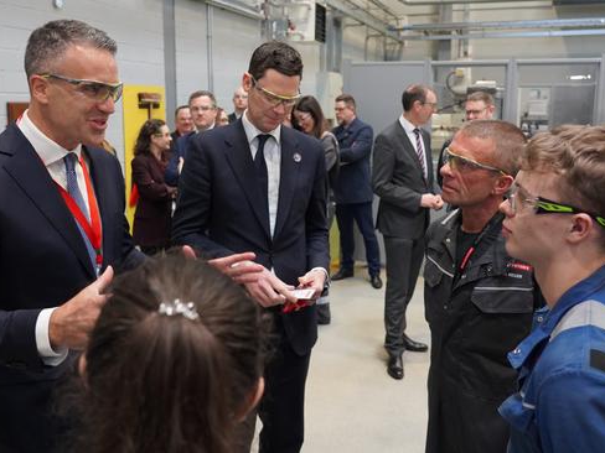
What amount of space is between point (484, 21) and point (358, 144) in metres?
6.13

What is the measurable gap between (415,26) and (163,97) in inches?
232

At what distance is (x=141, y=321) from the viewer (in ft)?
2.57

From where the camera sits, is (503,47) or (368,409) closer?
(368,409)

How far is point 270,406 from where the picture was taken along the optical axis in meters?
2.23

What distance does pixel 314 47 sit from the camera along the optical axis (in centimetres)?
822

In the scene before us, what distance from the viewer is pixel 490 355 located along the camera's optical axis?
176cm

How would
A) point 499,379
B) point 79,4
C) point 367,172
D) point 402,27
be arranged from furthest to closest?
point 402,27, point 367,172, point 79,4, point 499,379

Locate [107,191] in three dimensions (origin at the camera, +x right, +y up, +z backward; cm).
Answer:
(-52, 9, -164)

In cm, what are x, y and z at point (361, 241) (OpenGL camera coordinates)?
(61, -16, -636)

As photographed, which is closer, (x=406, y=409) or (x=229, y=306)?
(x=229, y=306)

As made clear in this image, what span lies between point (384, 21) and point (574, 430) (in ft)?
33.6

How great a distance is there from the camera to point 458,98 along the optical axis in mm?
6975

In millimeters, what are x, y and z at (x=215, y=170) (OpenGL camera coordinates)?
(-303, 195, -2119)

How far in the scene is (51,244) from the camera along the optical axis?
1374mm

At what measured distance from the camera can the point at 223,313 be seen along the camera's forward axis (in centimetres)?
81

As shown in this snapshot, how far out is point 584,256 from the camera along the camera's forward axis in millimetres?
1205

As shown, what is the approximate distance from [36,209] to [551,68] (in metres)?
10.5

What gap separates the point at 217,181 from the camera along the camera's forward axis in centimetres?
212

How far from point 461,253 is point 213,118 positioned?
10.9 feet

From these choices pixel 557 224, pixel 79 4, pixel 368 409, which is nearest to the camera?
pixel 557 224

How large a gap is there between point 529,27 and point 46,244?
33.5 feet

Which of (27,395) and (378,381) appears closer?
(27,395)
